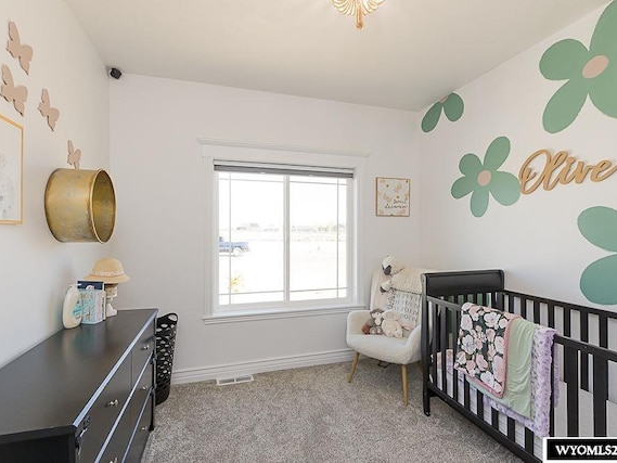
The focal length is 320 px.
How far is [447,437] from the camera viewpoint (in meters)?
1.93

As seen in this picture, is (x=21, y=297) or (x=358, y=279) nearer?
(x=21, y=297)

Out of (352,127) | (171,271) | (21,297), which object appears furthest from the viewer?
(352,127)

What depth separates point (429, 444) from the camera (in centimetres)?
187

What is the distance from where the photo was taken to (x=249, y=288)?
9.66 ft

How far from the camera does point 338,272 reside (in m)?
3.21

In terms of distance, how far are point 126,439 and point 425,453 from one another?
152 cm

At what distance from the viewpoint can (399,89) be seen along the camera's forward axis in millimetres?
2795

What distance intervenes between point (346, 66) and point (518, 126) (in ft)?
4.30

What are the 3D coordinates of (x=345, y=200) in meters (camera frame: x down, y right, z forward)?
(-0.31, 0.36, 3.19)

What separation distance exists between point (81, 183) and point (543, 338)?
223cm

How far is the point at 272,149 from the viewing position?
286cm

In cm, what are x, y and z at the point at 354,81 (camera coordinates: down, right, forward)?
(-122, 37, 265)

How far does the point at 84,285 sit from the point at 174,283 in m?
0.93

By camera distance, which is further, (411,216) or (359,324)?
(411,216)

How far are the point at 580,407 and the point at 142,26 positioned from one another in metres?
3.28

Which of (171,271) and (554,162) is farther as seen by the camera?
(171,271)

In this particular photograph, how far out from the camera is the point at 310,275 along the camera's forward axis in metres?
3.12

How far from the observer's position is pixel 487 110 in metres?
2.55

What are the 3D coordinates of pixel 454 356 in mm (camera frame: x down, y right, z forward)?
(745, 876, 1934)

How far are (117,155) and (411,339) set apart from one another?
8.61 feet

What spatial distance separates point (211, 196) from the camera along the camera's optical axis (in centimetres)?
273

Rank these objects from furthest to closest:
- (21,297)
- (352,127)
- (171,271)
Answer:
(352,127) → (171,271) → (21,297)
